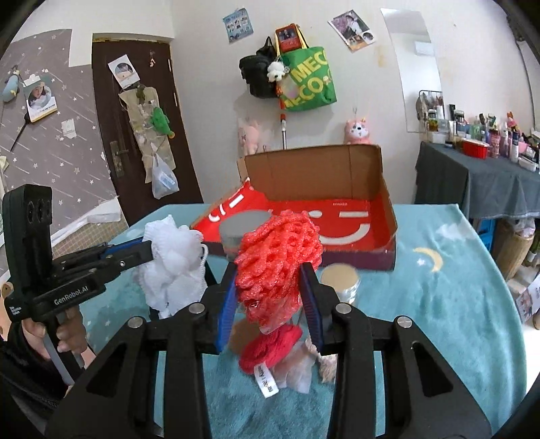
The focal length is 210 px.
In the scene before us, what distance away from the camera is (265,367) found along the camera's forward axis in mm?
143

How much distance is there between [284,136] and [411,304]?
1277 millimetres

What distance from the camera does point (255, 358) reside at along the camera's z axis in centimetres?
15.3

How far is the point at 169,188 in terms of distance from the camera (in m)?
1.40

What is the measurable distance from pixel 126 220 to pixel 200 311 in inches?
58.11

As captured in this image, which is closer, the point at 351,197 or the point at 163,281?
the point at 163,281

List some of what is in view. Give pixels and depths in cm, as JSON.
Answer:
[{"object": "green tote bag", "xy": [309, 84], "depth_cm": 97.1}]

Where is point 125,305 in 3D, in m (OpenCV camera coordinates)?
(-0.255, 0.161, 0.282)

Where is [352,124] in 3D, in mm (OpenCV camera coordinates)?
(506, -548, 1099)

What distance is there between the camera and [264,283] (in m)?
0.10

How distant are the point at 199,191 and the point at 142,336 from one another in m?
1.98

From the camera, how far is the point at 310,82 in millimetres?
962

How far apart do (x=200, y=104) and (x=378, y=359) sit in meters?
1.86

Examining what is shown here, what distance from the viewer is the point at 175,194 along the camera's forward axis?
1.64 meters

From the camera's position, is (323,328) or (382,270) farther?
(382,270)

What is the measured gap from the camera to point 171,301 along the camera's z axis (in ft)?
0.57

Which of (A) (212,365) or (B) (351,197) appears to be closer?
(A) (212,365)

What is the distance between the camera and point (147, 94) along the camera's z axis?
123.9cm
